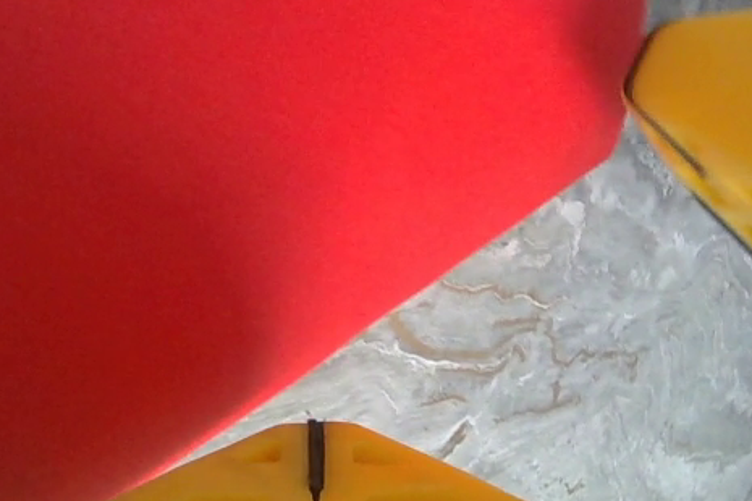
The gap from the gripper tips to the red sheet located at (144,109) is around 56 millimetres.
